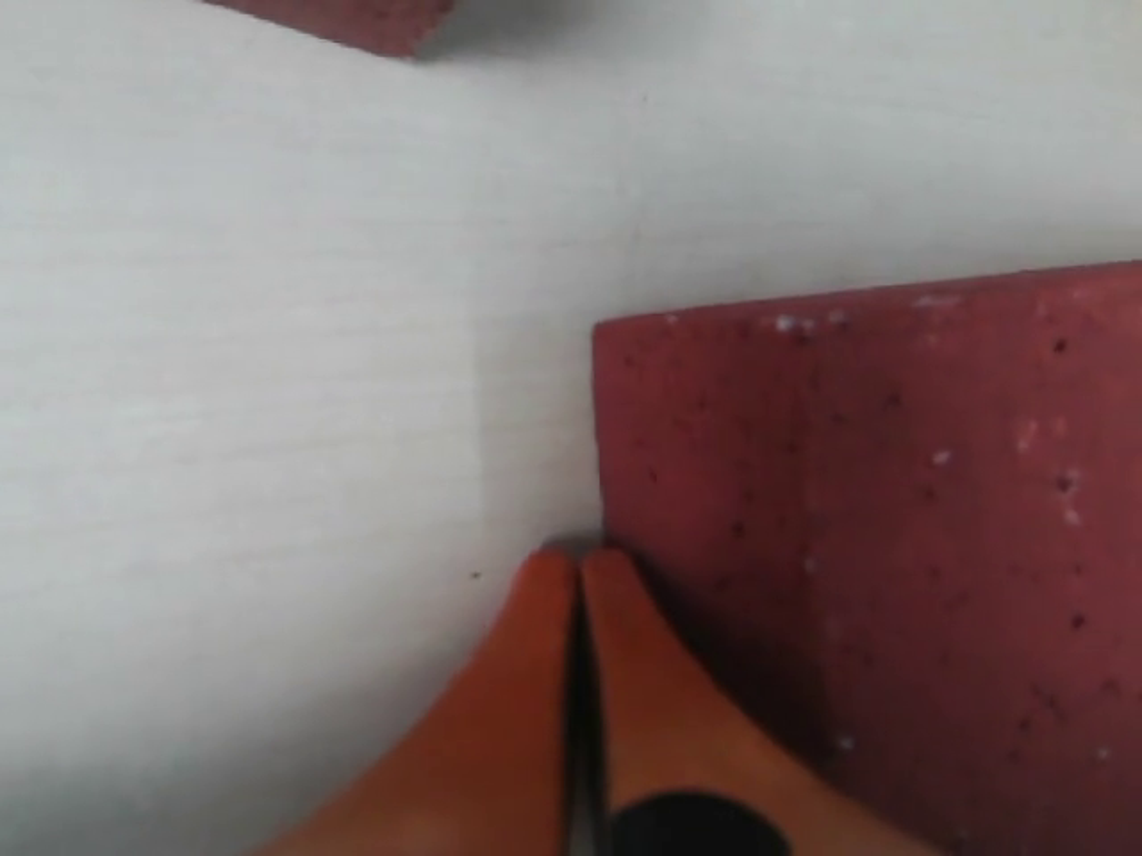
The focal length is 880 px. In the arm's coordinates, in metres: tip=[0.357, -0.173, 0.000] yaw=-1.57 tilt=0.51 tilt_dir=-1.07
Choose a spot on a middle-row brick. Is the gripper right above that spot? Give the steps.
Middle-row brick: at (855, 537)
Where the gripper would land: (580, 622)
Offset right in the picture ≈ 0.007 m
Offset up in the picture ≈ 0.023 m
Picture right, in the arm's axes = (cos(yaw), sin(yaw)) = (cos(-1.57), sin(-1.57)) = (0.001, -1.000)
Picture up, in the arm's axes = (-sin(yaw), cos(yaw)) = (1.000, 0.001)
Move = offset right * picture right + offset up * picture up = 0.007 * (0.001, -1.000) + 0.023 * (1.000, 0.001) = (0.023, -0.007) m
New position = tip + move = (0.357, -0.173) + (0.023, -0.007) = (0.380, -0.180) m
Length of the move = sqrt(0.023^2 + (-0.007)^2) = 0.024 m
Lined up (within 0.02 m)? 0.024 >= 0.02, so no
